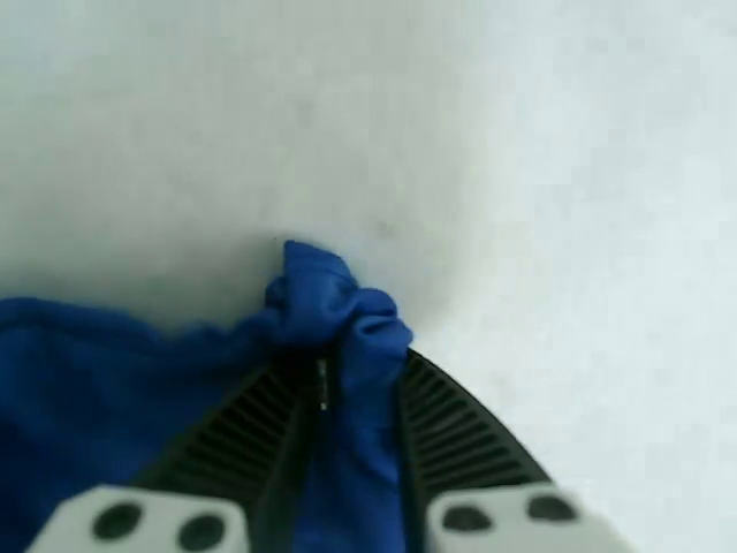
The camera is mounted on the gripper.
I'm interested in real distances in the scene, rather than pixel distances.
Please give distance of the spot at pixel (x=574, y=192) from the spot at pixel (x=130, y=462). Tell me briefly. approx 118 mm
Please give distance of the spot at pixel (x=215, y=319) from the spot at pixel (x=410, y=302). Tell me briefly. approx 45 mm
Please give distance of the spot at pixel (x=259, y=340) from the spot at pixel (x=194, y=81). Tell me briefly. approx 55 mm
Camera distance of the spot at pixel (x=410, y=302)? Answer in a sentence. It's roughly 119 mm from the lens.
Work out how much farther the spot at pixel (x=130, y=462) lies from the camera than the spot at pixel (x=194, y=81) does. Answer in a sentence. The spot at pixel (x=130, y=462) is farther by 21 mm.
